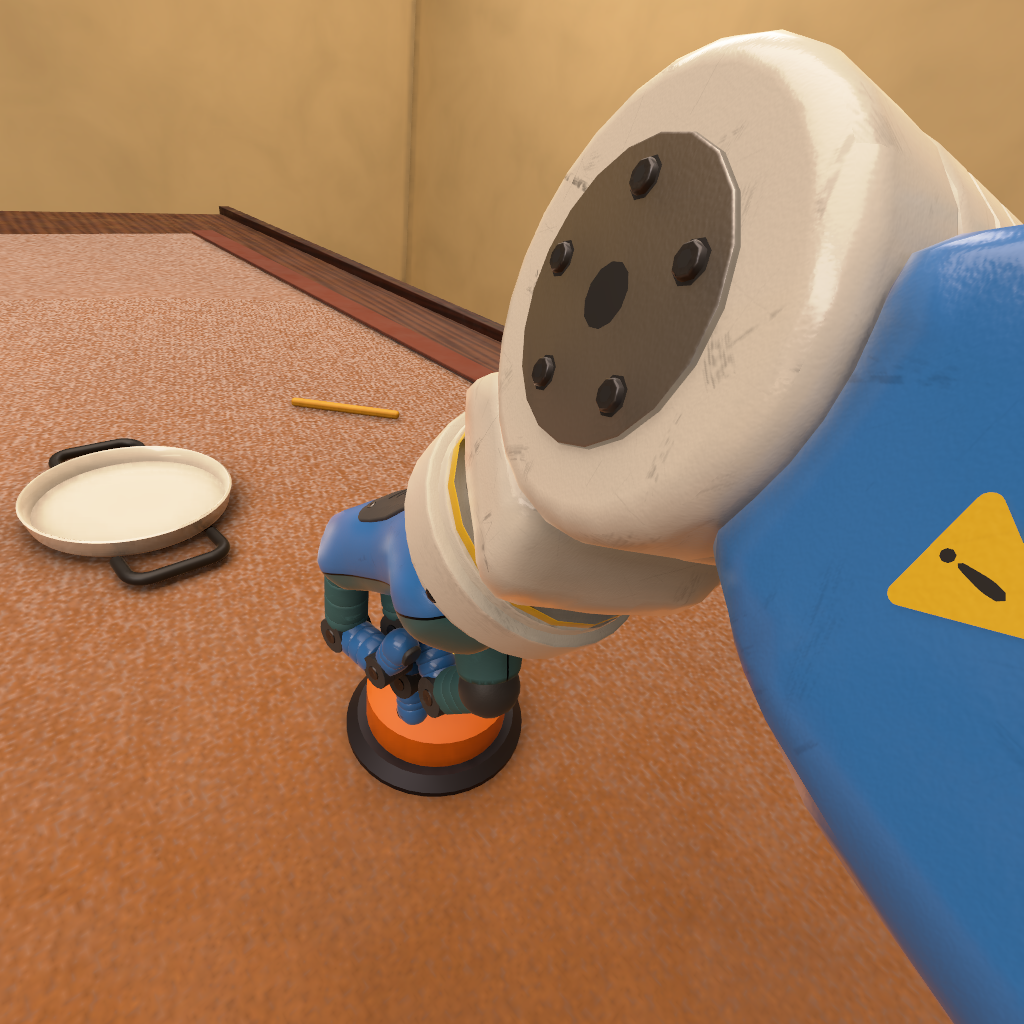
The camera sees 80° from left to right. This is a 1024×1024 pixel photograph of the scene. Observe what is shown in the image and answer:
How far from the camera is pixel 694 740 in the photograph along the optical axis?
0.40 meters

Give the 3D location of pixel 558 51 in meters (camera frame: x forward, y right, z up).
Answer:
(2.667, 0.205, 2.025)

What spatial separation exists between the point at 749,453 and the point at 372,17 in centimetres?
395.4

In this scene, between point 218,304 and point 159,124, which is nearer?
point 218,304

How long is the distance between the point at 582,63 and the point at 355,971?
318.2 centimetres

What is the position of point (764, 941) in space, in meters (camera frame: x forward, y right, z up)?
(0.301, 0.125, -0.213)

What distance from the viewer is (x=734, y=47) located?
0.07 metres

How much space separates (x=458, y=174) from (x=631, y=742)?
3.55m

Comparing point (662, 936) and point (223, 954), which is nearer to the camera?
point (223, 954)

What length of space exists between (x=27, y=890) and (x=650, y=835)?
1.002 ft

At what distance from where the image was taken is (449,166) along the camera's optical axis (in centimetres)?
333.8

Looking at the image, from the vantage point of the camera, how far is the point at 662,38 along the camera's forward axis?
7.673 feet

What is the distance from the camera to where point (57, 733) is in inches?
13.51

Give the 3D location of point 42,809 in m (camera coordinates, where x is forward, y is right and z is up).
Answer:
(0.308, -0.238, -0.151)

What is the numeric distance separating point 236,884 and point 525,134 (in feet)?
10.85

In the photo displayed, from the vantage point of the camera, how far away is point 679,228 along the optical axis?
0.07 metres

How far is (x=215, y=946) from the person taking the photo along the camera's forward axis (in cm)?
26.9

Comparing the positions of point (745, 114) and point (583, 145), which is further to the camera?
point (583, 145)

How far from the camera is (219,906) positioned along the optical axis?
0.926 ft

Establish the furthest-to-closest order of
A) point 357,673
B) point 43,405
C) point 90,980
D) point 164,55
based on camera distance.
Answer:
point 164,55, point 43,405, point 357,673, point 90,980

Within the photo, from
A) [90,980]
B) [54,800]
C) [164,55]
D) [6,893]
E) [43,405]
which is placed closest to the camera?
[90,980]

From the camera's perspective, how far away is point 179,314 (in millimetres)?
956

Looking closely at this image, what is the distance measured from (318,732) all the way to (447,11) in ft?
12.33
